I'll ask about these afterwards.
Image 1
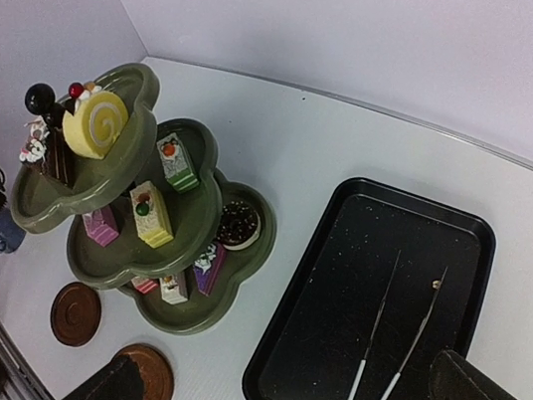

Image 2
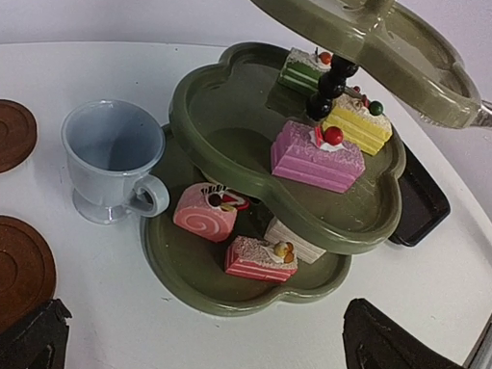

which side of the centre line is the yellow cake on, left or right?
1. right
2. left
1. right
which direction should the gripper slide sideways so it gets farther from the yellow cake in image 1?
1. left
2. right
2. right
